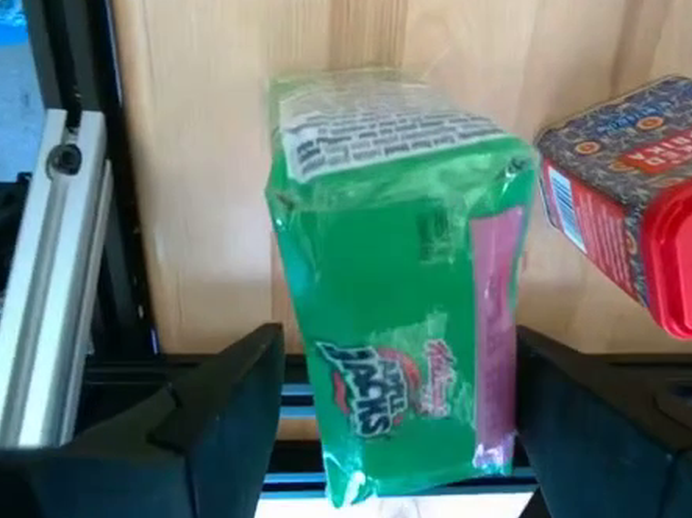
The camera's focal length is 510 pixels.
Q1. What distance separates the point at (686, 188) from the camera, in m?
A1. Close to 0.125 meters.

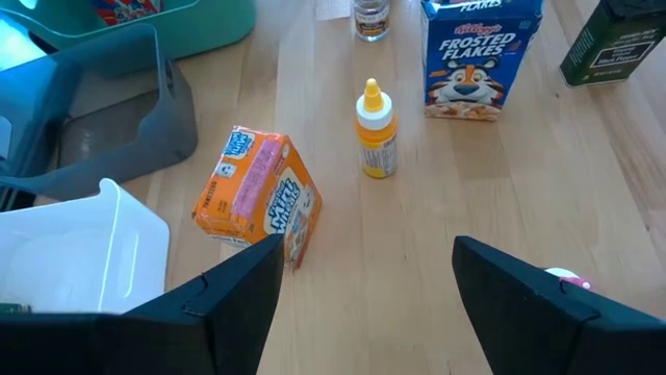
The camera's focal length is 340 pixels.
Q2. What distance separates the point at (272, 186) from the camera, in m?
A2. Close to 0.227 meters.

